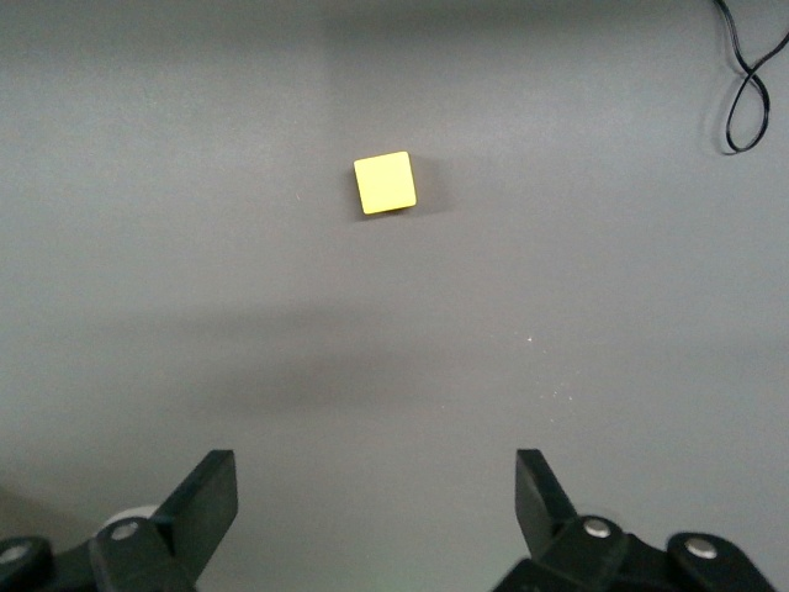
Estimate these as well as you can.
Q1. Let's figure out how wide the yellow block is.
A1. 4.9 cm

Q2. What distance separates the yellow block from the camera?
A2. 44.1 cm

